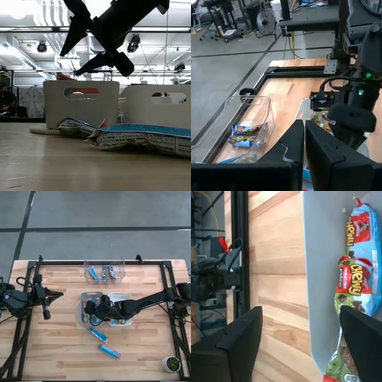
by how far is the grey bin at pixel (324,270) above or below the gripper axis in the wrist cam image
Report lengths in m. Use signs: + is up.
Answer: +0.007
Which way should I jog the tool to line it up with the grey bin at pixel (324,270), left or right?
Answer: right
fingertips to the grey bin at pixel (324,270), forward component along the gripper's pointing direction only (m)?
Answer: 0.077
